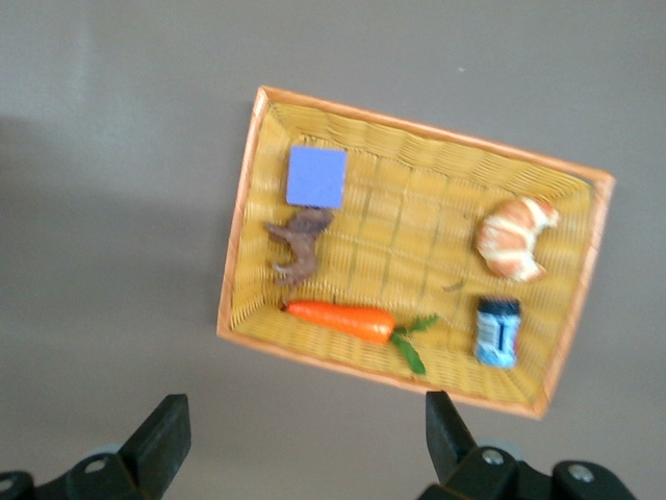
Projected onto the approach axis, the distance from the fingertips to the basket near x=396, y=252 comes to 341 mm.
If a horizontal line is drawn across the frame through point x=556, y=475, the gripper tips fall above it.
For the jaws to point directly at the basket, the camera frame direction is up.
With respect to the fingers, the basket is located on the right.
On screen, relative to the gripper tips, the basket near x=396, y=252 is higher.
